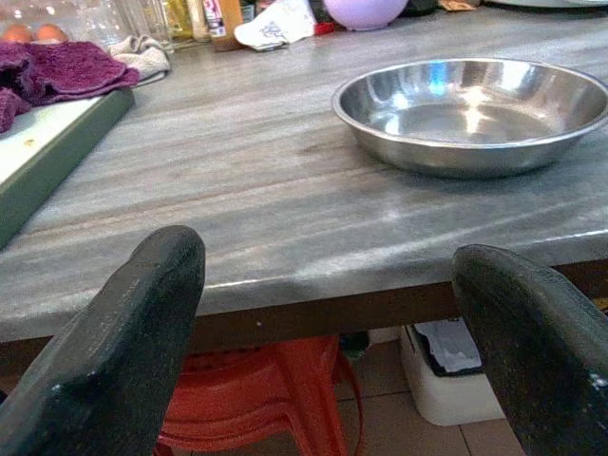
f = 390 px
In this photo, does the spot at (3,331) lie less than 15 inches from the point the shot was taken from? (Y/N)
Y

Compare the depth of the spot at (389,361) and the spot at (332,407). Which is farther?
The spot at (389,361) is the more distant one.

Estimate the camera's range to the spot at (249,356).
Approximately 17.4 inches.

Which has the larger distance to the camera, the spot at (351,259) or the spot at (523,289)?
The spot at (351,259), it's more distant.

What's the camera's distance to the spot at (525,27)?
19.2 inches or so.

